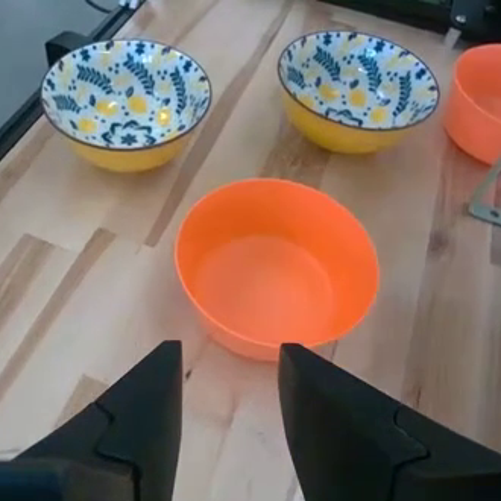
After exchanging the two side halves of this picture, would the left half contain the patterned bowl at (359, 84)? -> yes
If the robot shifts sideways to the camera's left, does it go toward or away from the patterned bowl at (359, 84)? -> away from
